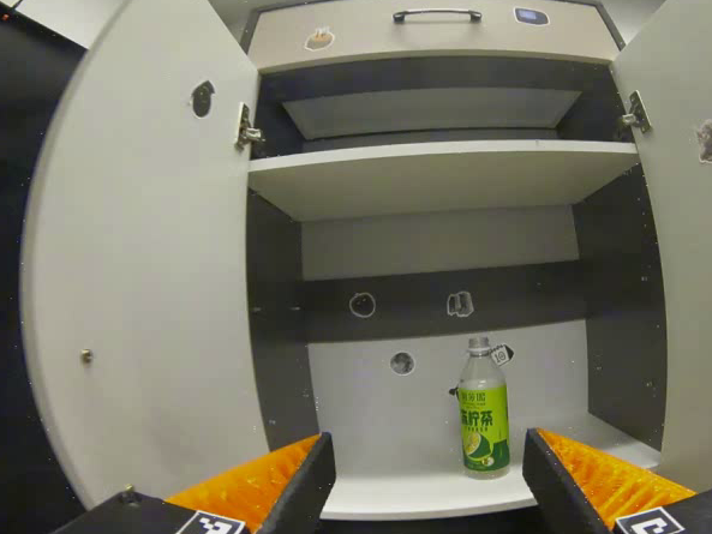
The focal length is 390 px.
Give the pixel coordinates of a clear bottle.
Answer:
(484, 411)

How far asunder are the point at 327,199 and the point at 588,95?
0.426 metres

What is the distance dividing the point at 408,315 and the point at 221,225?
375 mm

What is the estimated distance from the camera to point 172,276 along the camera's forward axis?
25.9cm

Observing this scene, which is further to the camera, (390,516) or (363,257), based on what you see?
(363,257)

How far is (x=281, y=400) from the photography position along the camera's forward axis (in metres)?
0.482

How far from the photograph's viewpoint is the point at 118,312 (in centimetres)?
19.4

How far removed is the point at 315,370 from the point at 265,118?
449 mm

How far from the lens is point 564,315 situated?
586 mm

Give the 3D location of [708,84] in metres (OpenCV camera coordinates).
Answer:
(0.310, -0.200, 0.204)

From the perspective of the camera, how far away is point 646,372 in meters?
0.380

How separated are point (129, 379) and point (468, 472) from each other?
1.436ft

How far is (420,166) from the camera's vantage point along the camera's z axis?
1.373 feet

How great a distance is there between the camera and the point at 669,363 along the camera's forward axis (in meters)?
0.321

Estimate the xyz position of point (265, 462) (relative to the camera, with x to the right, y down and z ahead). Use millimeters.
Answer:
(-37, 80, 124)

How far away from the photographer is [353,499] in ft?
1.324

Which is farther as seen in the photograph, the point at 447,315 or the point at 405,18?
the point at 447,315

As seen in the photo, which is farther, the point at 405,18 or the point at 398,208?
the point at 398,208

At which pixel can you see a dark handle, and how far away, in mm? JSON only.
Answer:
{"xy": [436, 15], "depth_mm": 396}
